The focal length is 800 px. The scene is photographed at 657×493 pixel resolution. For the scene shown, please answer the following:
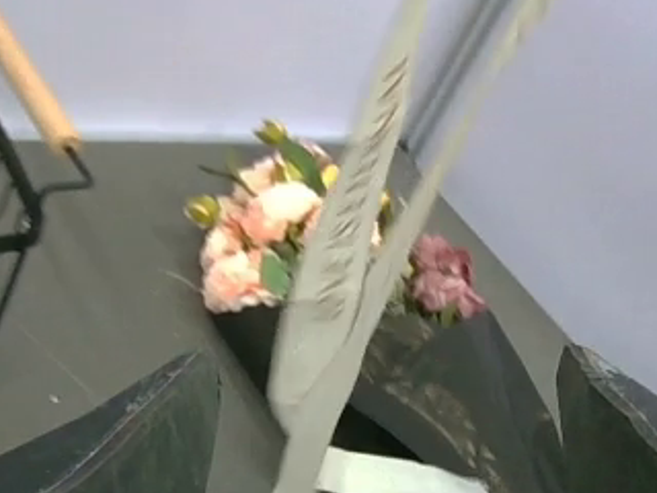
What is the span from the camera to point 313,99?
101.4cm

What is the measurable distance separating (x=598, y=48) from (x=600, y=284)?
0.29m

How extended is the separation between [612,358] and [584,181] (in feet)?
0.72

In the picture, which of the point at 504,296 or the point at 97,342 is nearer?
the point at 97,342

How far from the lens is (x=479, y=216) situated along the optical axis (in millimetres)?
1104

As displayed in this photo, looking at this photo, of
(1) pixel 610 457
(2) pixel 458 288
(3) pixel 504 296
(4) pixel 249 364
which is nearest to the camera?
(1) pixel 610 457

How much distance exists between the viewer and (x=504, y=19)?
104.4 centimetres

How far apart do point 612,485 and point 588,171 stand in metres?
0.92

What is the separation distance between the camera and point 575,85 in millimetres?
977

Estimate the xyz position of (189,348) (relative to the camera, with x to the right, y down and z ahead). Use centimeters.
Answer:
(-11.4, 8.5, 67.3)

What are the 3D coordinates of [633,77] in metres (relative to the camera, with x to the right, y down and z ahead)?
(0.357, -0.198, 0.920)

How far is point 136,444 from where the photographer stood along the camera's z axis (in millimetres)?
104

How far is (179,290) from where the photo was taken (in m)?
0.72

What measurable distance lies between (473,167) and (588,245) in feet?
0.68

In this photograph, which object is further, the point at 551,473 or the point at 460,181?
the point at 460,181

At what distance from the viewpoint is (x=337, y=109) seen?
41.48 inches

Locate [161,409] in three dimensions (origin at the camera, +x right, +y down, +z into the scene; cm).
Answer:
(-2.3, 2.3, 11.5)

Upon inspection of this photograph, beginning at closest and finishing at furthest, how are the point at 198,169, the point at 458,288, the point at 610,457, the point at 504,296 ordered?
the point at 610,457
the point at 458,288
the point at 198,169
the point at 504,296

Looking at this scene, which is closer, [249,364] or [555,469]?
[555,469]

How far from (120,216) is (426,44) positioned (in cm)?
49.9

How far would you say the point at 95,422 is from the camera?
0.11 meters

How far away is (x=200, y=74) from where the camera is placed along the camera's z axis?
891 millimetres

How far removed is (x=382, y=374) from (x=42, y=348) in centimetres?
25.8
